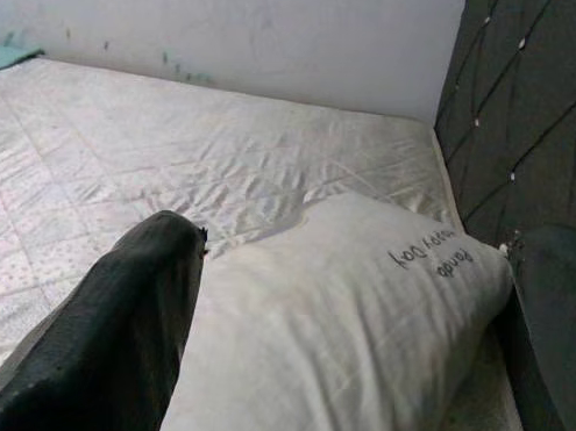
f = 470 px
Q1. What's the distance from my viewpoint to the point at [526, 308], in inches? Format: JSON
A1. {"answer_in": 3.7}

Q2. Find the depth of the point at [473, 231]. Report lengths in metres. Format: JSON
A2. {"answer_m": 0.832}

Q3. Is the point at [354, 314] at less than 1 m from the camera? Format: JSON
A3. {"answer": true}

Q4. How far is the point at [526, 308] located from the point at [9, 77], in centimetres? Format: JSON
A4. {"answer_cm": 150.3}

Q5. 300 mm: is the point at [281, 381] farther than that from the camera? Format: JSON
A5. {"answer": true}

